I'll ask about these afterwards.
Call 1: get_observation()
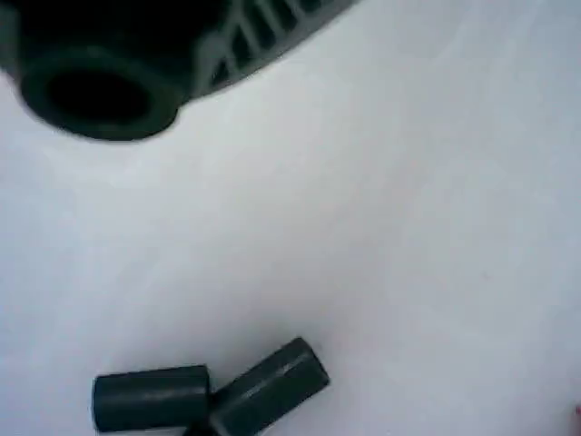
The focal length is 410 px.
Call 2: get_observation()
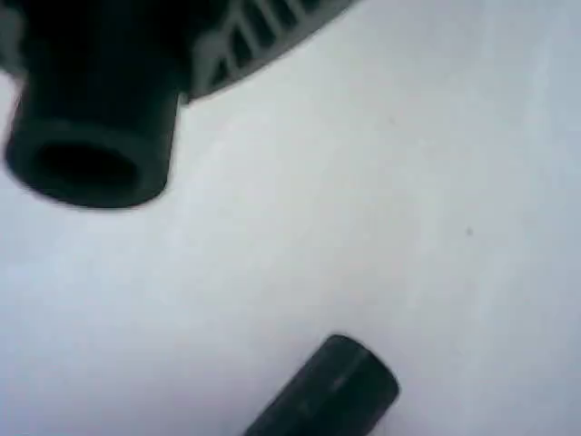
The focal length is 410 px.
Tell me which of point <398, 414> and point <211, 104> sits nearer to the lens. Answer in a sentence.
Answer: Looking at point <398, 414> and point <211, 104>, what sits nearer the lens is point <211, 104>.
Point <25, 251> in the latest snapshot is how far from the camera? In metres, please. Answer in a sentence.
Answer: From where the picture was taken, point <25, 251> in the latest snapshot is about 0.221 m away.
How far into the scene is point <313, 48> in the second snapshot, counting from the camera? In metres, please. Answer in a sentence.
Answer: The distance between the lens and point <313, 48> in the second snapshot is 0.192 m.
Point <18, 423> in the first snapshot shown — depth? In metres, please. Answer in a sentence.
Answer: Along the camera's viewing axis, point <18, 423> in the first snapshot shown is 0.244 m out.
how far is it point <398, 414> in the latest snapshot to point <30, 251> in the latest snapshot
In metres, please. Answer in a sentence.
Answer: A straight line from point <398, 414> in the latest snapshot to point <30, 251> in the latest snapshot would be 0.225 m long.
